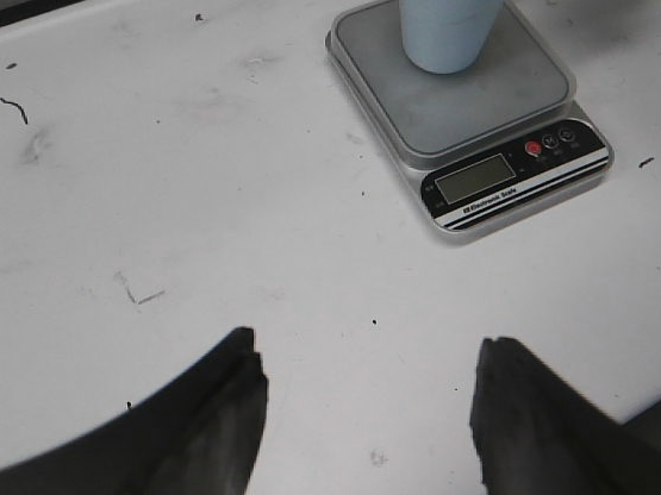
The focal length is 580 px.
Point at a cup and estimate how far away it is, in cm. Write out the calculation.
Location: (447, 16)
Endpoints: (401, 27), (491, 27)
Span in pixels = 491 - 401 = 90 px
True span ≈ 5.9 cm
Distance = focal length × true span / span in pixels = 580 × 5.9 / 90 = 38.0 cm
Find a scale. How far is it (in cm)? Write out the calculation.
Location: (492, 144)
Endpoints: (387, 148), (549, 50)
Span in pixels = √((549 - 387)² + (148 - 50)²) = 189 px
True span ≈ 14.5 cm
Distance = focal length × true span / span in pixels = 580 × 14.5 / 189 = 44.5 cm
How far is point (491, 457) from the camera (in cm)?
11.0
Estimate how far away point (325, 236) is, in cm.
39.9
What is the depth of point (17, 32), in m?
0.47
